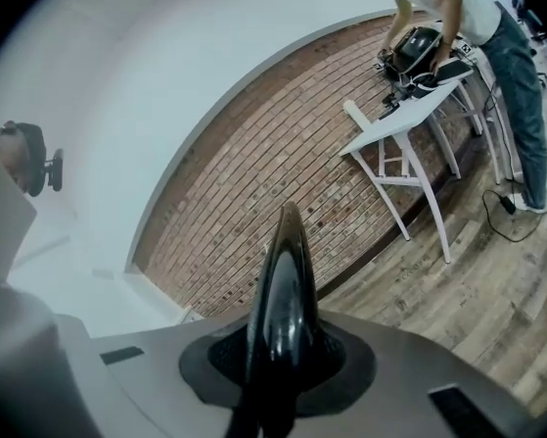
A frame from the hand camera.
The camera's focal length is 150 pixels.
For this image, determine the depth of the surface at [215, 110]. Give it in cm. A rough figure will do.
70 centimeters

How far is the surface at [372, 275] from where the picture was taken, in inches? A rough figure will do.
32 inches

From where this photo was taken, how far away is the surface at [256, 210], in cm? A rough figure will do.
90 centimeters

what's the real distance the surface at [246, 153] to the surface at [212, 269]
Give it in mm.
841 millimeters

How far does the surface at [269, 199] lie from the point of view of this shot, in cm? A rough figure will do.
88 centimeters

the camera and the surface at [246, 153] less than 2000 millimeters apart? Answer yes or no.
yes

